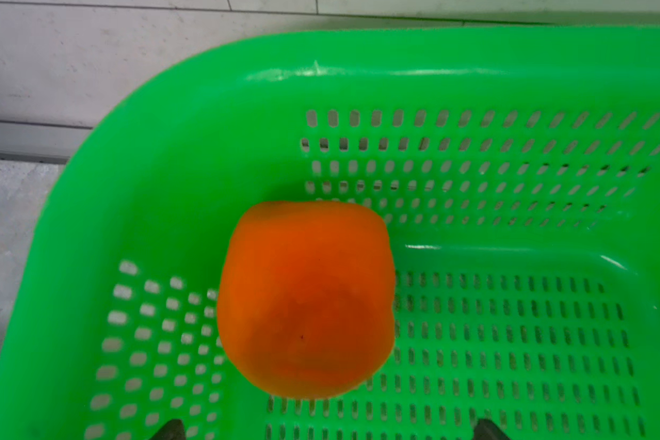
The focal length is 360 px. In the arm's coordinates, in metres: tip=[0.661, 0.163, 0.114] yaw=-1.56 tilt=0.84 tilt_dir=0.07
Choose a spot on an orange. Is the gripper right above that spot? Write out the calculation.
Orange: at (308, 274)
Where the gripper would land: (335, 412)
Gap right in the image ≈ -0.008 m
Gap up in the image ≈ 0.044 m
Image right, in the arm's axes = (cos(yaw), sin(yaw)) = (cos(-1.56), sin(-1.56)) = (0.011, -1.000)
Image up, in the arm's axes = (-sin(yaw), cos(yaw)) = (1.000, 0.011)
Move = gap right * image right + gap up * image up = -0.008 * (0.011, -1.000) + 0.044 * (1.000, 0.011) = (0.044, 0.008) m
Goal = tip + move = (0.661, 0.163) + (0.044, 0.008) = (0.705, 0.171) m
Distance to move = sqrt(0.044^2 + 0.008^2) = 0.045 m
Lined up (within 0.02 m)? 0.045 >= 0.02, so no
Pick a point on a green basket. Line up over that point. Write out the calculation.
Green basket: at (603, 181)
Where the gripper would land: (335, 412)
Gap right in the image ≈ 0.104 m
Gap up in the image ≈ 0.080 m
Image right, in the arm's axes = (cos(yaw), sin(yaw)) = (cos(-1.56), sin(-1.56)) = (0.011, -1.000)
Image up, in the arm's axes = (-sin(yaw), cos(yaw)) = (1.000, 0.011)
Move = gap right * image right + gap up * image up = 0.104 * (0.011, -1.000) + 0.080 * (1.000, 0.011) = (0.081, -0.103) m
Goal = tip + move = (0.661, 0.163) + (0.081, -0.103) = (0.742, 0.060) m
Distance to move = sqrt(0.081^2 + (-0.103)^2) = 0.131 m
Lined up to begin with (within 0.02 m)? 0.131 >= 0.02, so no
